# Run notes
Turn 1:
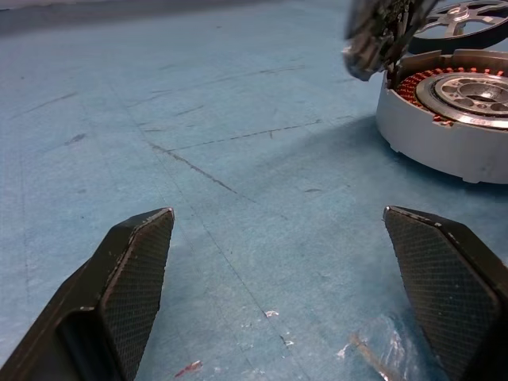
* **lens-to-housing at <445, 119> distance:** 14.0 cm
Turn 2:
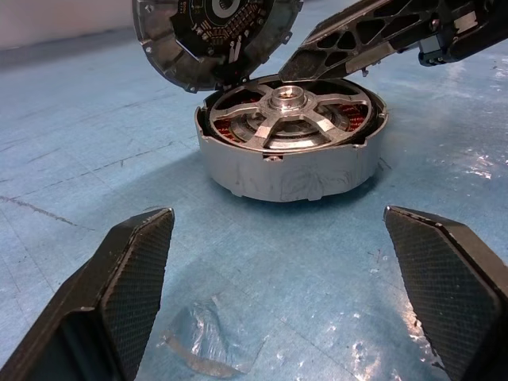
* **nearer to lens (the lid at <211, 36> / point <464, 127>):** The lid at <211, 36>
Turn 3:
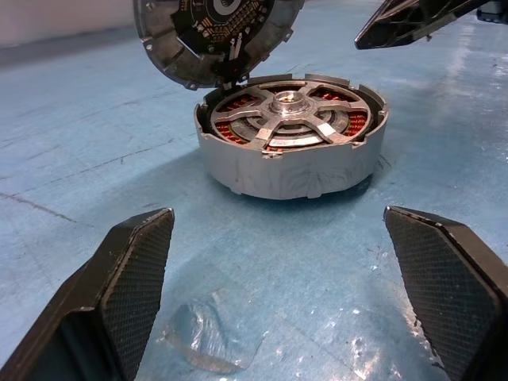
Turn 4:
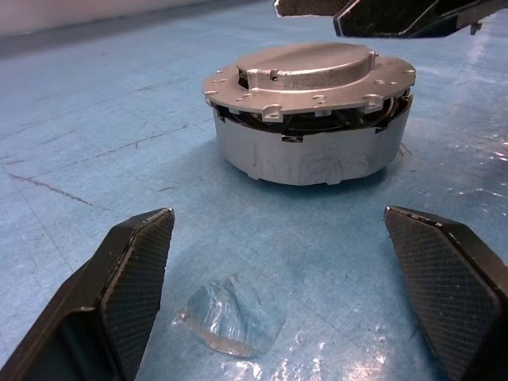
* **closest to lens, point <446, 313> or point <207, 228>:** Point <446, 313>
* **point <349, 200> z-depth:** 14.0 cm
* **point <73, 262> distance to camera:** 12.4 cm
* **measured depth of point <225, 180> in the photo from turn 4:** 15.7 cm
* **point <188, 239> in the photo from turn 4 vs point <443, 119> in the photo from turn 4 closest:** Point <188, 239> in the photo from turn 4
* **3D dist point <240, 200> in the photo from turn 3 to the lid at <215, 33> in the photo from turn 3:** 8.7 cm
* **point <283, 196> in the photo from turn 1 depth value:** 14.4 cm
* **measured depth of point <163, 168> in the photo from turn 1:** 16.5 cm
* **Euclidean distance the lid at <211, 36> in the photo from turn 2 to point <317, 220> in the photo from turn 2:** 10.6 cm
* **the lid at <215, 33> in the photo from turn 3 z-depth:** 16.1 cm
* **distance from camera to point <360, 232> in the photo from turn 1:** 12.8 cm
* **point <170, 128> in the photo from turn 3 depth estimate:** 22.3 cm
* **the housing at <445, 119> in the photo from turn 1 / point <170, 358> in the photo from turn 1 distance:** 14.6 cm
